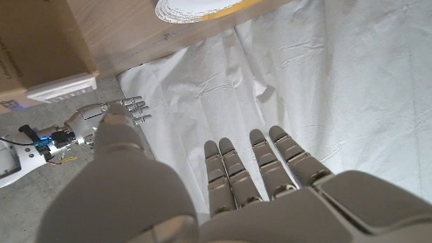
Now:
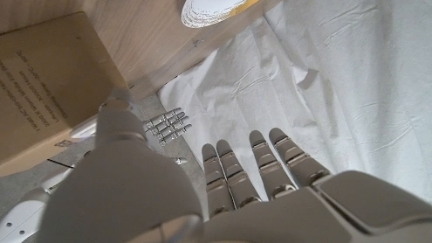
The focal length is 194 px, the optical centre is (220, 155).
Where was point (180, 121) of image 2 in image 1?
[139, 110]
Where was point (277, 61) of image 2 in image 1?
[242, 72]
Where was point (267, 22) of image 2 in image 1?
[236, 34]
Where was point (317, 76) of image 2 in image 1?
[273, 93]
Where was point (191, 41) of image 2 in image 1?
[162, 33]
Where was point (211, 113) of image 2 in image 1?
[174, 108]
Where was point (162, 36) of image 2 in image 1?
[134, 20]
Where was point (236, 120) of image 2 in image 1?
[197, 119]
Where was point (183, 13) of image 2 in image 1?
[158, 6]
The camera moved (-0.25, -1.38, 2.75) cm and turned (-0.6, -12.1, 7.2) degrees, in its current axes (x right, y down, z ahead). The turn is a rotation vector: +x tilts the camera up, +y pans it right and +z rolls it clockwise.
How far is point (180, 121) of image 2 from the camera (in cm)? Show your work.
Same point in image 1: (139, 110)
Lens distortion: small
Without the rotation = (139, 110) rotated by (0.6, 12.1, -7.2) degrees = (179, 118)
Shift in y = 118 − 121 = -3 px, too small to triangulate
Depth by eye ≈ 57.3 cm
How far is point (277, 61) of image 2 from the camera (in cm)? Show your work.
Same point in image 1: (242, 72)
Lens distortion: small, but non-square pixels can throw off triangulation
Depth by eye ≈ 69.8 cm
